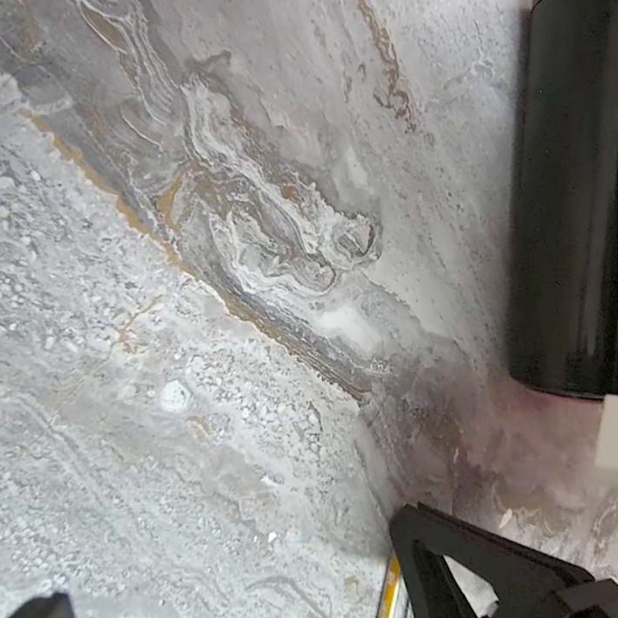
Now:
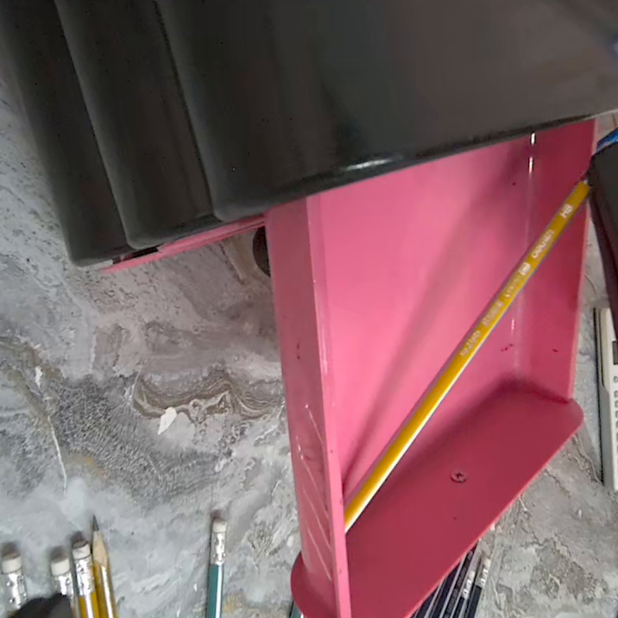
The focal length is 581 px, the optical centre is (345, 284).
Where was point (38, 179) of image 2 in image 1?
[494, 300]
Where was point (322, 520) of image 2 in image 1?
out of view
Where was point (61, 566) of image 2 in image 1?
out of view
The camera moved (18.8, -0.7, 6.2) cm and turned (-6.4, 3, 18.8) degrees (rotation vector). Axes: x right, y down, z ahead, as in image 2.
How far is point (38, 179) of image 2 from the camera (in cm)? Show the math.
Same point in image 1: (494, 300)
Lens distortion: small, but non-square pixels can throw off triangulation
Depth: about 24.9 cm
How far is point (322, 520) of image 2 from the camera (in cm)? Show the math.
Same point in image 1: out of view, so can't triangulate
Depth: about 18.4 cm
